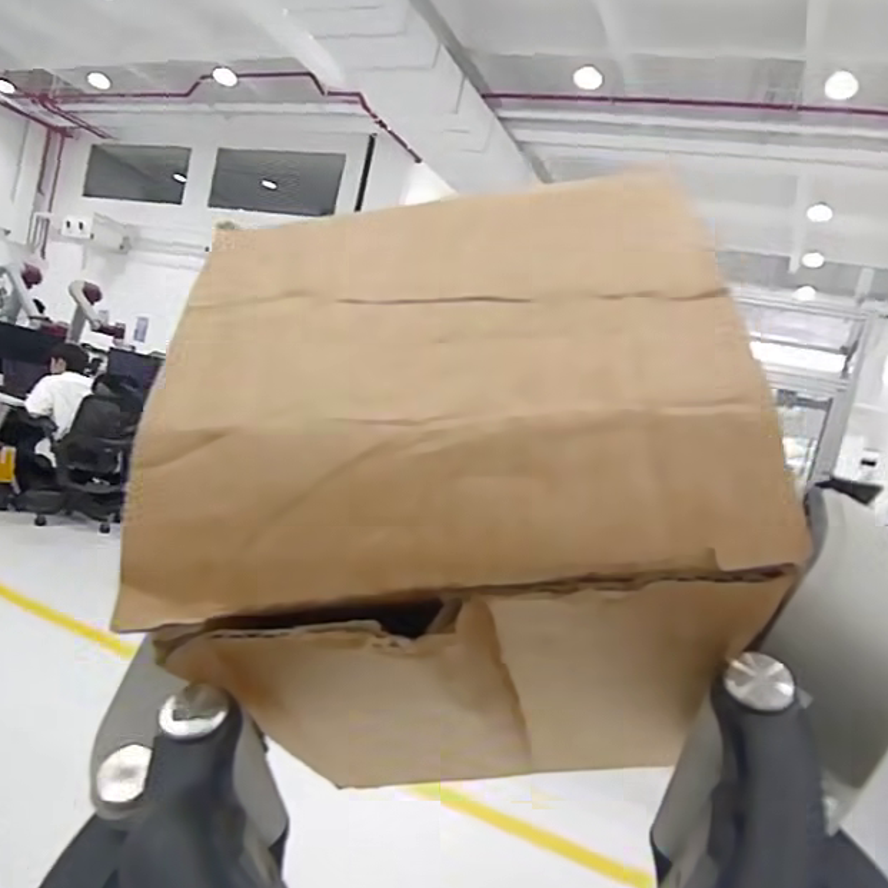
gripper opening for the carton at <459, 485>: 8.1 centimetres.
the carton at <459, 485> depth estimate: 8.2 centimetres.
